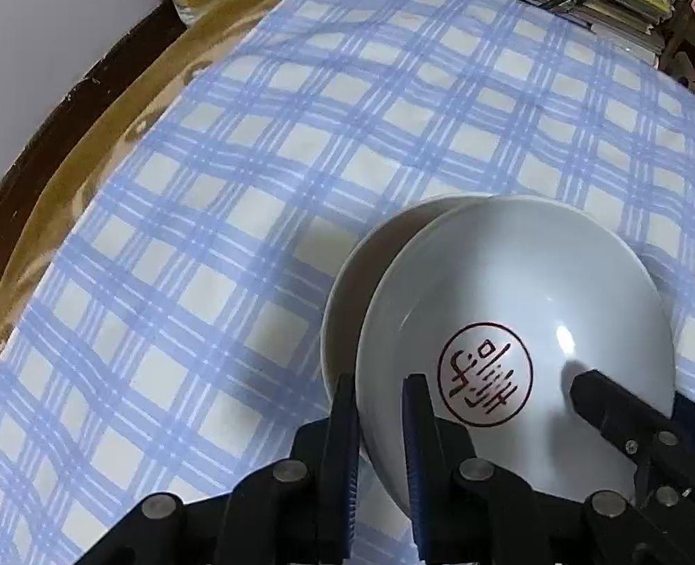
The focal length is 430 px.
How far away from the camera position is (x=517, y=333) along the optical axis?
157mm

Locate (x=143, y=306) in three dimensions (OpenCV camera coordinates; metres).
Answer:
(-0.129, 0.015, 0.249)

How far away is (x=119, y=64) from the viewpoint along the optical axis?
2.967ft

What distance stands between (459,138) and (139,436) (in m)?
0.281

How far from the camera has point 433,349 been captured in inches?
5.95

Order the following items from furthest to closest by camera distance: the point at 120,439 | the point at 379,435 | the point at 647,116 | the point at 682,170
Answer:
the point at 647,116
the point at 682,170
the point at 120,439
the point at 379,435

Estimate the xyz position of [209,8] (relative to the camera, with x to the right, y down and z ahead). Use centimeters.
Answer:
(-35.0, -66.1, 85.1)

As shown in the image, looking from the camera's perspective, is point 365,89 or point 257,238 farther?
point 365,89

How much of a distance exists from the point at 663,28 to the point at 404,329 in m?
1.100

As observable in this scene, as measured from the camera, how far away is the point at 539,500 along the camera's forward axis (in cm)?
7.1

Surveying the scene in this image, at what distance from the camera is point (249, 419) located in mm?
222

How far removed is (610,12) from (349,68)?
0.872 meters

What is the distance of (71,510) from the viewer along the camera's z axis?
201mm

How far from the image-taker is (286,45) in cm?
32.7

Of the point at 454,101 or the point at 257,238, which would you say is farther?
the point at 454,101

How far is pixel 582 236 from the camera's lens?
13.4 centimetres

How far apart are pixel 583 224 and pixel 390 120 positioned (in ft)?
0.605

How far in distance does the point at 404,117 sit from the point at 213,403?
0.223 metres

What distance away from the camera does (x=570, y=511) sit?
0.218ft

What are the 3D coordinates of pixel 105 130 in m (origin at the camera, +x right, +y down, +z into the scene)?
(-0.273, -0.166, 0.400)

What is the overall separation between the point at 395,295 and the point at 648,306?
0.094 metres

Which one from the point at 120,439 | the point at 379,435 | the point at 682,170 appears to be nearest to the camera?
the point at 379,435

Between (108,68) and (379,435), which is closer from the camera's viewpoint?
(379,435)
